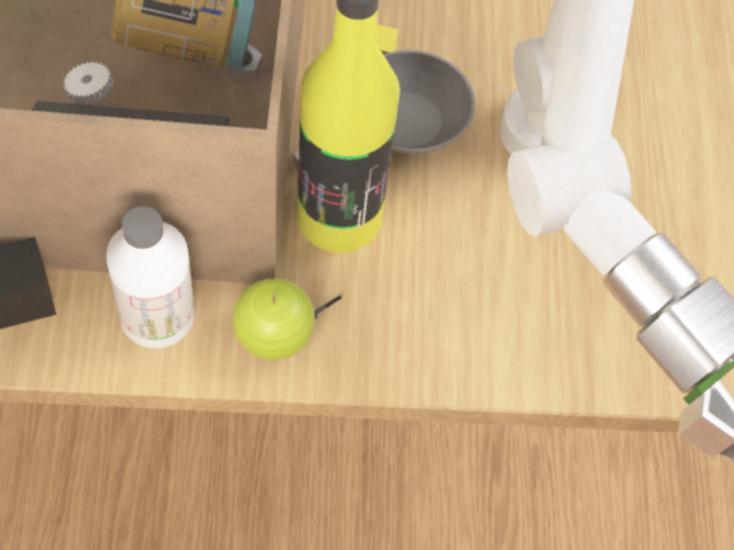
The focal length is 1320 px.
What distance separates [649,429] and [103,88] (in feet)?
1.838

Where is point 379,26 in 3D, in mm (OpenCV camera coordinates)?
(11, -235, 1251)

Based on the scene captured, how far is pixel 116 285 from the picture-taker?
40.49 inches

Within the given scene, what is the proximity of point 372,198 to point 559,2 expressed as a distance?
0.716 ft

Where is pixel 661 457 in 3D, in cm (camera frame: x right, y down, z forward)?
(45.6, 28.3, 205.2)

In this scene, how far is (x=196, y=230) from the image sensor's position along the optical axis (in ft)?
3.491

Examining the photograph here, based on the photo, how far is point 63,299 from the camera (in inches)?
44.01

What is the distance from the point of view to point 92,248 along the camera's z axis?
1098 millimetres

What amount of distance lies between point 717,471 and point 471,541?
1.325ft

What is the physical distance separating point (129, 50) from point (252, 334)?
347 millimetres

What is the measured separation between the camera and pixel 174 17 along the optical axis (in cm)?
115.6

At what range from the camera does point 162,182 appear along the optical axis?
1.004 meters

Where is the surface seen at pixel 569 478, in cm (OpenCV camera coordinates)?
(31.0, 31.2, 202.6)

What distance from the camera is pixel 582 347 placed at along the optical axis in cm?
112.7

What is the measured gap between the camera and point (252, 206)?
1.027m

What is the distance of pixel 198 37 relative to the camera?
1.165 meters

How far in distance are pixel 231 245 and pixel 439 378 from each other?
0.206 meters
